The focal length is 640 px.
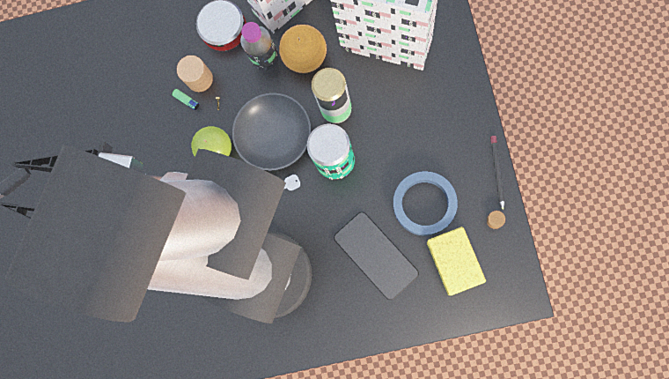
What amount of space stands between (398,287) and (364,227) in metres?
0.112

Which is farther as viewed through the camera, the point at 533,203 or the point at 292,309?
the point at 533,203

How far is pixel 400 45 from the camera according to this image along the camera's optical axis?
3.367 feet

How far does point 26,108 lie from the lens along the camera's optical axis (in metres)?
1.164

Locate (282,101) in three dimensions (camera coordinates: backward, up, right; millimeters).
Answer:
(-1100, 151, -90)

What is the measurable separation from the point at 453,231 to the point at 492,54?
37.60 inches

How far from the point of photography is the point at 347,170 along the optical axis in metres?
1.051

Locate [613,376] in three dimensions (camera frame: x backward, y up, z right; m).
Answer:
(-1.637, -0.482, 0.720)

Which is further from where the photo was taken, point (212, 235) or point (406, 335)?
point (406, 335)

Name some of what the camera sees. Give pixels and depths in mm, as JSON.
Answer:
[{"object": "pen", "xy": [497, 170], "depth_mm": 1053}, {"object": "phone", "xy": [376, 256], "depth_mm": 1050}, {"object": "can", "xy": [220, 25], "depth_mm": 1117}]

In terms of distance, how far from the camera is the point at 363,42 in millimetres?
1061

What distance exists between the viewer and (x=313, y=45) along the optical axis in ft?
3.473

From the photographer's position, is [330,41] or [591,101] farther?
[591,101]

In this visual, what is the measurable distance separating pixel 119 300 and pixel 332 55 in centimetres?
71.3

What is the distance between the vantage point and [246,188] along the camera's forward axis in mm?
689

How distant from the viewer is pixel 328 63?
1123mm

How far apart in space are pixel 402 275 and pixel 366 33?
395 mm

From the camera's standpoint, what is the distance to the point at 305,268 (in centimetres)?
103.1
